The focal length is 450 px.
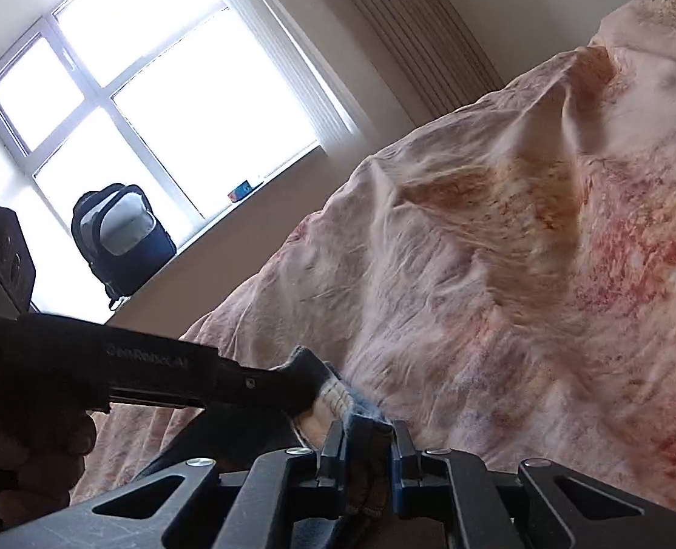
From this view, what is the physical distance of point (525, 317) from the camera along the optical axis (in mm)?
158

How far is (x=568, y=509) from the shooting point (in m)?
0.061

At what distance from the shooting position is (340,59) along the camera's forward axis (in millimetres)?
1276

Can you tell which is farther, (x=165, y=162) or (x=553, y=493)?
(x=165, y=162)

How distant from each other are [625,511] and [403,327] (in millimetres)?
136

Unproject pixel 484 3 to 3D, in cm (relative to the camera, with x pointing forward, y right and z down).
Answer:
(106.9, 39.1, -78.3)

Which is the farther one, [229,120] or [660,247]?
[229,120]

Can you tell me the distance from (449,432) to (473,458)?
56 millimetres

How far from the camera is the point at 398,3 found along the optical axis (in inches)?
47.18

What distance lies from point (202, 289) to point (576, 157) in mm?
1519

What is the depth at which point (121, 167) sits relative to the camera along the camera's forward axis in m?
2.049

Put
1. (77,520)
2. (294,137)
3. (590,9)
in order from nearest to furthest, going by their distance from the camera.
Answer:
(77,520)
(590,9)
(294,137)

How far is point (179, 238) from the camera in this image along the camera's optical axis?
1.877 metres

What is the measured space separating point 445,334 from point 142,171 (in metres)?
2.213

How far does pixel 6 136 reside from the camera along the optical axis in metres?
1.897

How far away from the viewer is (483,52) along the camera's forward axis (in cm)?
126.3

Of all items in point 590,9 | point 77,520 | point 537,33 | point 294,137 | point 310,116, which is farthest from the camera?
point 294,137

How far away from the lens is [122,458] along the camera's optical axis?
0.283 m

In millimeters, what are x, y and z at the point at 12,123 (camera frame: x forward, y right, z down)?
(1921, -1802, -883)

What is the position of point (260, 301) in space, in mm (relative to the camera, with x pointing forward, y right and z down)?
(323, -56, 19)

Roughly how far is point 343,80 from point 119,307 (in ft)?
3.997

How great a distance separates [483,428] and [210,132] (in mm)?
2107

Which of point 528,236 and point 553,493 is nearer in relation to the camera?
point 553,493
